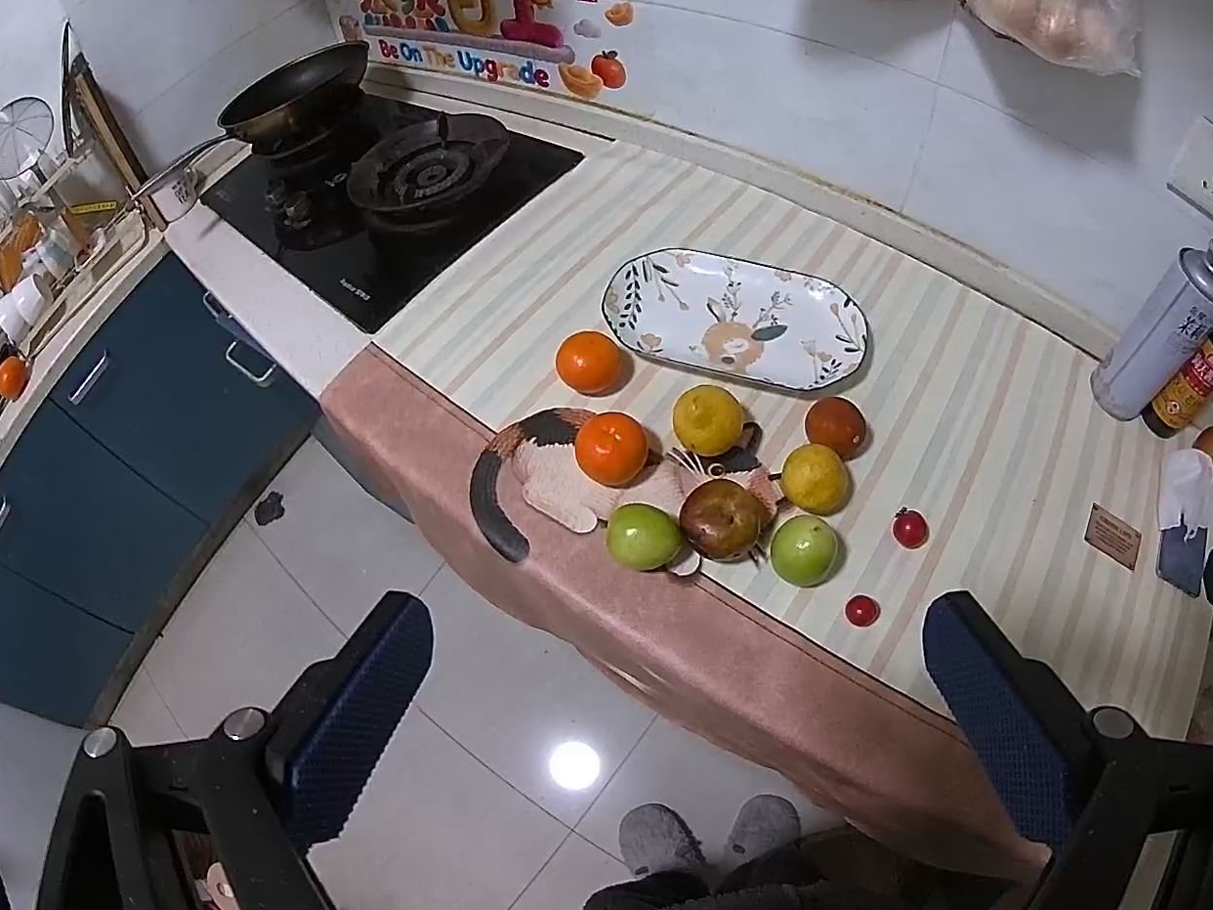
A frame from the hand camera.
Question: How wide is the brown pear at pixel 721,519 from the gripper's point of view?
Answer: 6.4 cm

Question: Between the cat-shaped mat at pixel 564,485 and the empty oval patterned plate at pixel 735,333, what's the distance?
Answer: 23.1 cm

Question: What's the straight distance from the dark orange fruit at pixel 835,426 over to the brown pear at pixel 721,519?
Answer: 13.5 cm

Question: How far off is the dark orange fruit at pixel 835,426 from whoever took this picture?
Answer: 50.5 cm

